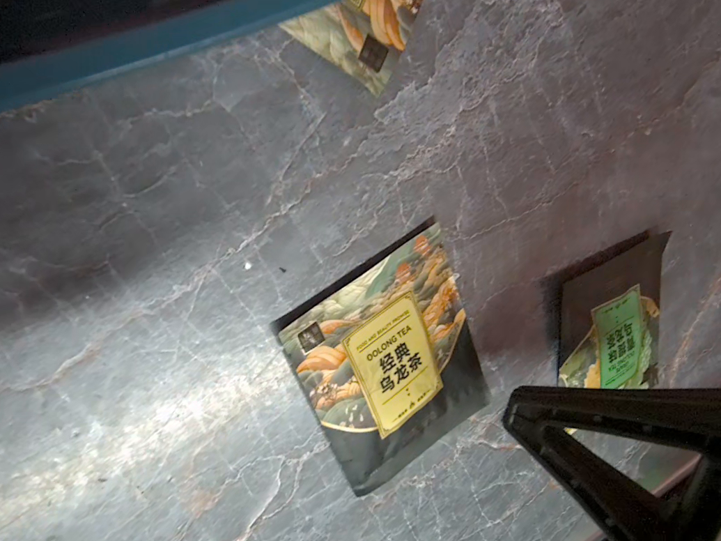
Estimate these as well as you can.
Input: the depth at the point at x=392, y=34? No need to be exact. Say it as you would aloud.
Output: seventeen centimetres
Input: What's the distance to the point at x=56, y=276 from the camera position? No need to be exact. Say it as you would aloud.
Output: thirteen centimetres
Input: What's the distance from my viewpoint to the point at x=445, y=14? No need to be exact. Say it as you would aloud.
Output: nineteen centimetres
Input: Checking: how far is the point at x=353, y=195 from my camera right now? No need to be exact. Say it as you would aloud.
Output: eighteen centimetres
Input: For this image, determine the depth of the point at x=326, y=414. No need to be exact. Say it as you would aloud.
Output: nineteen centimetres
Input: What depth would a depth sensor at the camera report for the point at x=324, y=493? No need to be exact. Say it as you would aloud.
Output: twenty centimetres
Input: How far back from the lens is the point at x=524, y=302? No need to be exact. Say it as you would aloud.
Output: twenty-four centimetres
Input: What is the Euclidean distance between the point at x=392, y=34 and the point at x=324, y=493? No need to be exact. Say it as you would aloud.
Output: seventeen centimetres
